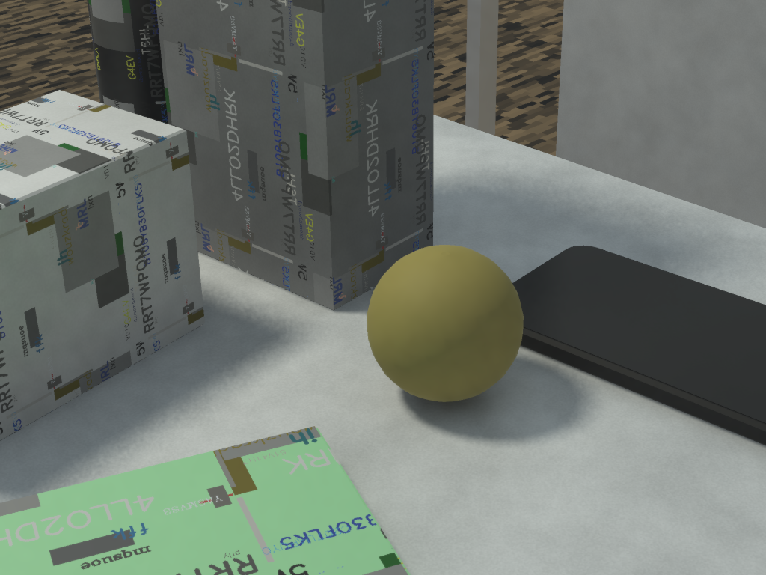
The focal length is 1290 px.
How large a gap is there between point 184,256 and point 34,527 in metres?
0.137

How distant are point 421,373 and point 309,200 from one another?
100mm

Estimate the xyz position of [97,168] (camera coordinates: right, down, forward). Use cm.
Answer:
(-9.6, -4.0, 43.6)

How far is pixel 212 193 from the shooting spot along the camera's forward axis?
535 mm

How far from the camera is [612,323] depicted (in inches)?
19.05

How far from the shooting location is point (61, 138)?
0.458 meters

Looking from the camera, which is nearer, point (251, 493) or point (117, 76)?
point (251, 493)

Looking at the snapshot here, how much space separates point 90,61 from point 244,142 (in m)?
3.255

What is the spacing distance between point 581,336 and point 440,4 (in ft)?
12.092

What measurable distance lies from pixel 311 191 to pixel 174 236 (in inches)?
2.17

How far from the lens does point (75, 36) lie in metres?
3.822

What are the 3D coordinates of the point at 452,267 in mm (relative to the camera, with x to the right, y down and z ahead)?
(23, -7, 429)

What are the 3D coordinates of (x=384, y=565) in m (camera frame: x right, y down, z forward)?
(0.000, 0.077, 0.360)

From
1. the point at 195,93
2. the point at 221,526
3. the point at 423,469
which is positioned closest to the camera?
the point at 221,526

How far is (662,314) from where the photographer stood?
1.603 feet

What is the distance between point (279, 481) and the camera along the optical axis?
0.394m

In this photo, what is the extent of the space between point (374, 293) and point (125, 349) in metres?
0.098

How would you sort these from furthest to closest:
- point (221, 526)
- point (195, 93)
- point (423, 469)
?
point (195, 93)
point (423, 469)
point (221, 526)

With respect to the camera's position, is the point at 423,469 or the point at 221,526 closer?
the point at 221,526

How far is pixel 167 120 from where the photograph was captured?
53.6cm

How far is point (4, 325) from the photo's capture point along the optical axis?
42.4 cm

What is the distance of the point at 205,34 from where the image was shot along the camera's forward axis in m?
0.499
